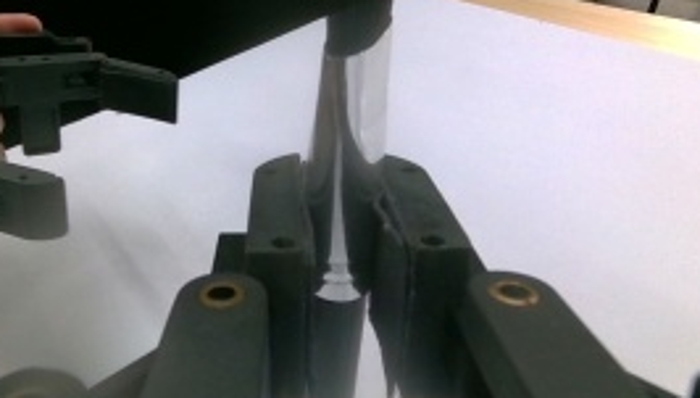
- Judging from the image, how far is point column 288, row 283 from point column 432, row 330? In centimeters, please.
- About 2.0 cm, straight-line.
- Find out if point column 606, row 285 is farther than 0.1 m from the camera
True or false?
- True
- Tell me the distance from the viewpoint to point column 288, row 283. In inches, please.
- Estimated at 3.0 in.
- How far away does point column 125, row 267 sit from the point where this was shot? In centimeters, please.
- Its depth is about 31.9 cm.
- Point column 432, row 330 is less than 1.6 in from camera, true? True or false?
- False
